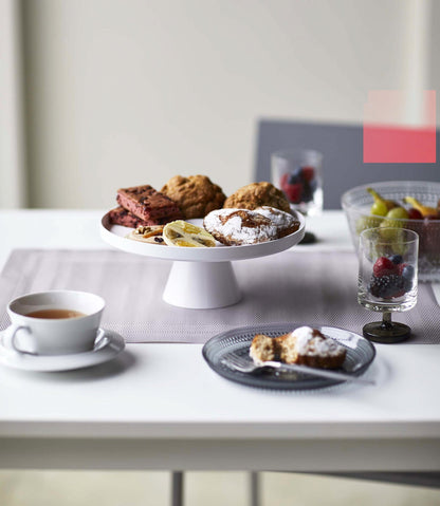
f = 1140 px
What width must the gripper clear to close on the small drinking glass at (387,279)? Measure in meters. approximately 0.061 m
So how far away from us is the grey plate at (278,376) in this picture? Measure in meters. approximately 1.101 m
Need the bigger of the silver fork at (289,367) and the white cake stand at (198,264). the white cake stand
How long is the small drinking glass at (387,279) in reality? Measure in meters. approximately 0.122 m
